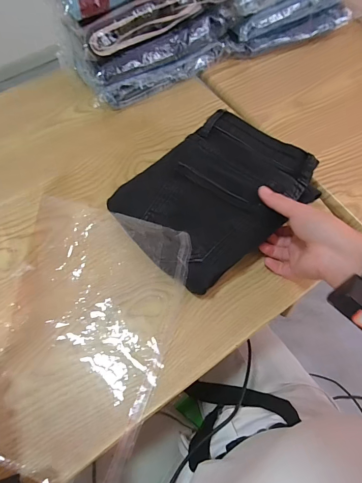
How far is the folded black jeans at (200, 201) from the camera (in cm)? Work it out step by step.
Edges: (164, 273), (308, 152)
True size ≈ 24.2 cm
Size in pixels = √((308 - 164)² + (273 - 152)²) = 188 px
Focal length ≈ 310 px
Depth = focal length × true size / size in pixels = 310 × 24.2 / 188 = 39.9 cm
